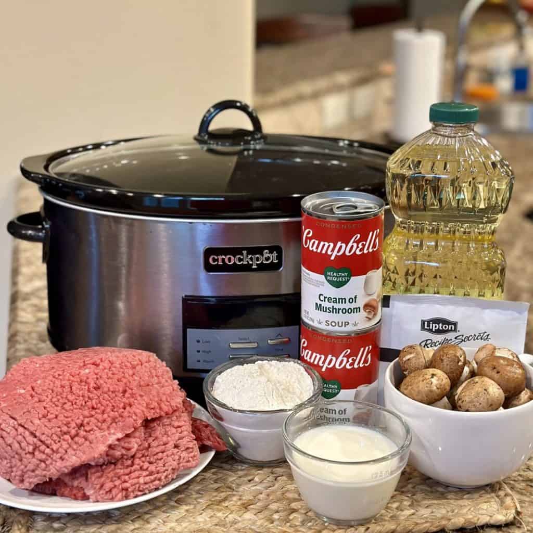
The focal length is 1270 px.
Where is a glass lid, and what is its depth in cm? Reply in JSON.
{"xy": [210, 172], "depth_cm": 117.5}
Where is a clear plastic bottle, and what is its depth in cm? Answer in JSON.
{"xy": [447, 209], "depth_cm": 111.1}
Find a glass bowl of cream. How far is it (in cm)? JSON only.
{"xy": [346, 458], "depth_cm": 99.7}
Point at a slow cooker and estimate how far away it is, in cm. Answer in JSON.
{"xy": [183, 239], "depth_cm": 111.7}
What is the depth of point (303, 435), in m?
1.02
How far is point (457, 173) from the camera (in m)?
1.09
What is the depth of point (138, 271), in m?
1.14
